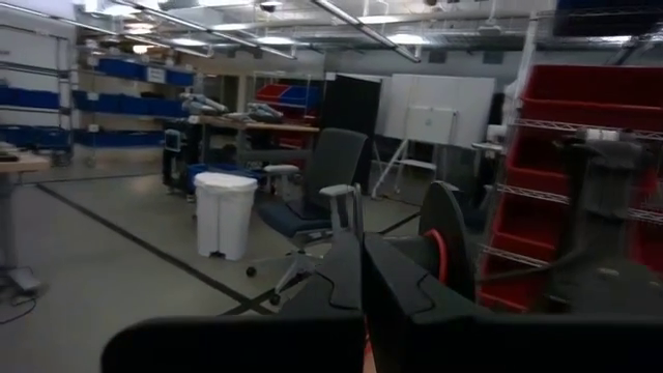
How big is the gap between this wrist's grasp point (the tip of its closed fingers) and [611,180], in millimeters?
377

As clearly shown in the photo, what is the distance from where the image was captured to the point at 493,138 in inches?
81.26

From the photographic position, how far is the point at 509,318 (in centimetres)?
3.6

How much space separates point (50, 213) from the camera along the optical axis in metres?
2.959

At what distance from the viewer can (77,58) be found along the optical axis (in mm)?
4549

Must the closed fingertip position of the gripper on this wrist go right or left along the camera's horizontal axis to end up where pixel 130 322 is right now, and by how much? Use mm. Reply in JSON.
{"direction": "left", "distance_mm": 1069}

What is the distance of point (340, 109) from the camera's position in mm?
4534

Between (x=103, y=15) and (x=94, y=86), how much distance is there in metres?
1.152

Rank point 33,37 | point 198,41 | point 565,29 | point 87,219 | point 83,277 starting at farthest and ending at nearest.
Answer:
1. point 198,41
2. point 33,37
3. point 87,219
4. point 83,277
5. point 565,29

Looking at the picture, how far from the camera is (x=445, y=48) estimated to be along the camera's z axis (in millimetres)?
4799

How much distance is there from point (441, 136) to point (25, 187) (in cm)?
481.6

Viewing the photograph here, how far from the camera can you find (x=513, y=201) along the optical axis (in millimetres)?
1650

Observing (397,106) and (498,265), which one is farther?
(397,106)

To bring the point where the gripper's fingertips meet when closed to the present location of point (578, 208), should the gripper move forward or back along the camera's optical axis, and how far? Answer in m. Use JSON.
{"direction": "forward", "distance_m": 0.239}

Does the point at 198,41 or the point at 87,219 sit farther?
the point at 198,41

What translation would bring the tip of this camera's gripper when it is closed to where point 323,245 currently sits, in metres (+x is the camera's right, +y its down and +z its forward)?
(-0.094, 0.452, 2.735)

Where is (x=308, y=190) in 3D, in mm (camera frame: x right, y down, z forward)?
(-175, 5, 2315)

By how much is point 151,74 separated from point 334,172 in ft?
14.247

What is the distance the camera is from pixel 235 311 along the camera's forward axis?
1.924 metres

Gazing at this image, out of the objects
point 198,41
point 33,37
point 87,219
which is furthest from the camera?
point 198,41

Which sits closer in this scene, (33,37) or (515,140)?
(515,140)

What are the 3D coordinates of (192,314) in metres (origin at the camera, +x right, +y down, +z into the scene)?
(-0.785, 0.695, 1.850)

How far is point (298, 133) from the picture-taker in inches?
156.99

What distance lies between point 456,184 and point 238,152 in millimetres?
2086

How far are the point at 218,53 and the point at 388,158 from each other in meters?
3.485

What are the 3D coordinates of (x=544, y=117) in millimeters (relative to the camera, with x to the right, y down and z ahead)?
(959, -326, 1512)

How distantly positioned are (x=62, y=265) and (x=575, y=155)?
2.767 meters
